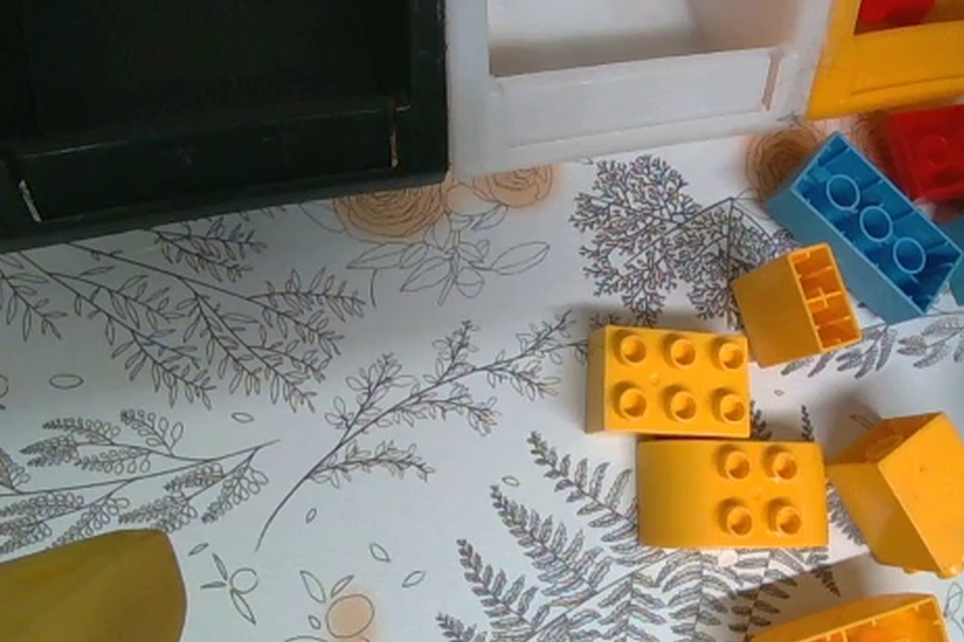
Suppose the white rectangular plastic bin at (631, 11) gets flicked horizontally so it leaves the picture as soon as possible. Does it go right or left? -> Right
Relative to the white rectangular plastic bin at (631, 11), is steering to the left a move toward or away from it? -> Away from
